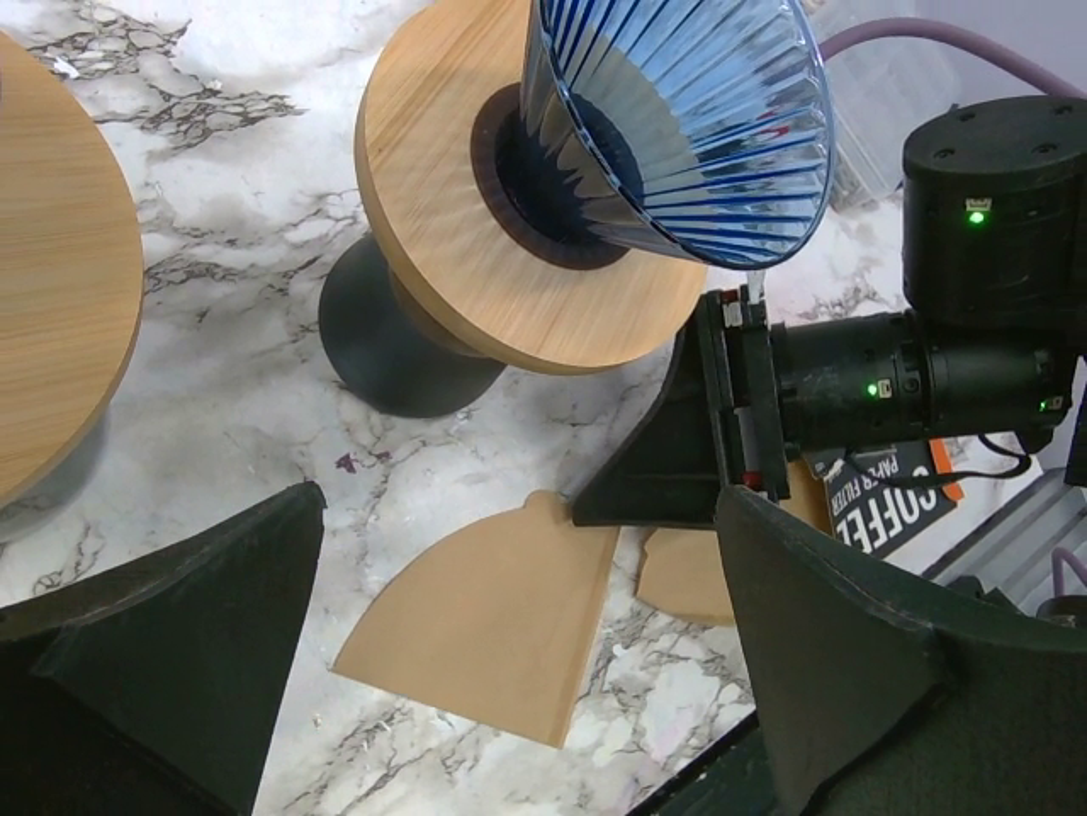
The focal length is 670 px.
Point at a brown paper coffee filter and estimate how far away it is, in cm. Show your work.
Location: (481, 633)
Opposite edges: (447, 709), (513, 511)
Apparent size = √((513 − 447)² + (709 − 511)²) = 209 px
True size ≈ 9.5 cm
Depth = focal length × true size / apparent size = 670 × 9.5 / 209 = 30.5 cm
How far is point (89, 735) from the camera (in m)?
0.073
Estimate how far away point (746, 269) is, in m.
0.154
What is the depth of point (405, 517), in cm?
30.3
